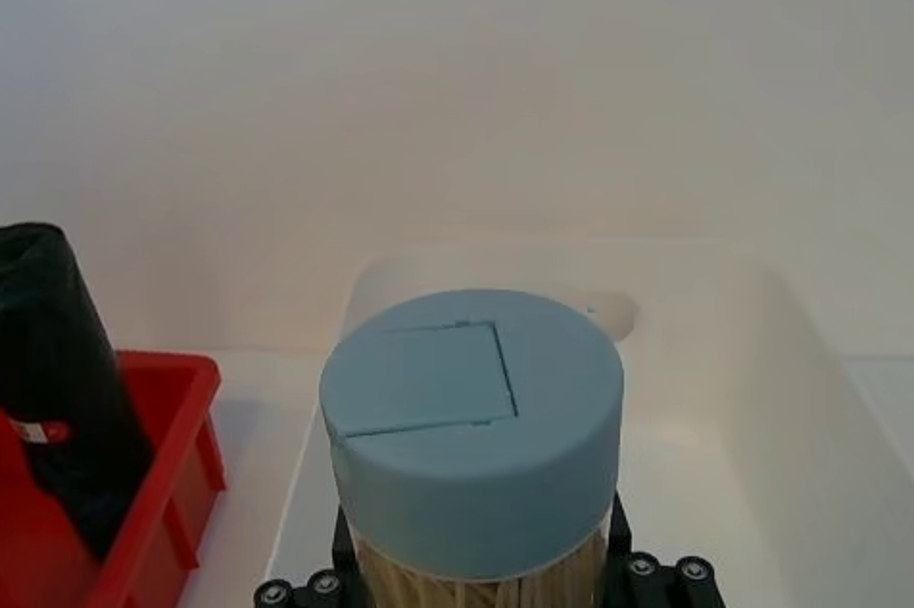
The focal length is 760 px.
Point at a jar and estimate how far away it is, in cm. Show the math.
Location: (471, 405)
Edges: (338, 494), (617, 471)
Span in the image = √((617 - 338)² + (494 - 471)²) = 280 px
Real span ≈ 4.1 cm
Distance = focal length × real span / span in the image = 760 × 4.1 / 280 = 11.1 cm
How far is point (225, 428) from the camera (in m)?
0.435
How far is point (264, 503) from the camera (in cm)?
38.5
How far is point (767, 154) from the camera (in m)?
0.393
